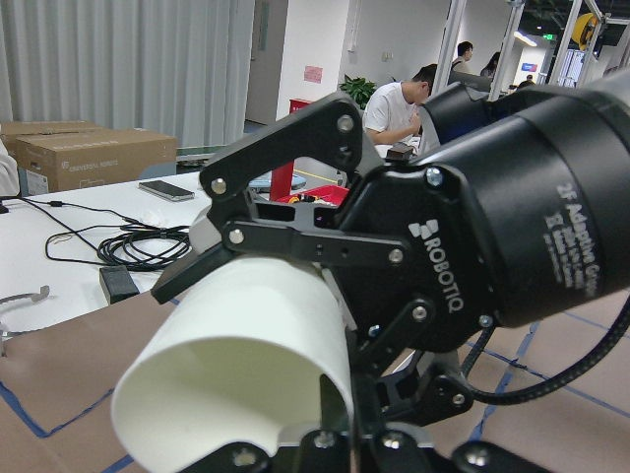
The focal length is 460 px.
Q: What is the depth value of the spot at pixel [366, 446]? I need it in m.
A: About 0.113m.
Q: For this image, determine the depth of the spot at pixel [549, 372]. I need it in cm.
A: About 63.5cm.
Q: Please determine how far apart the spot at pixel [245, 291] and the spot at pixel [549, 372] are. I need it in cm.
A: Close to 62.5cm.
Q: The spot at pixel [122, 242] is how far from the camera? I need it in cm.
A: Roughly 97.2cm.
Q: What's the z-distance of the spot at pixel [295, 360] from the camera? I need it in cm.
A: Looks like 18.8cm.
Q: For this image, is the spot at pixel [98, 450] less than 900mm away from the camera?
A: Yes.
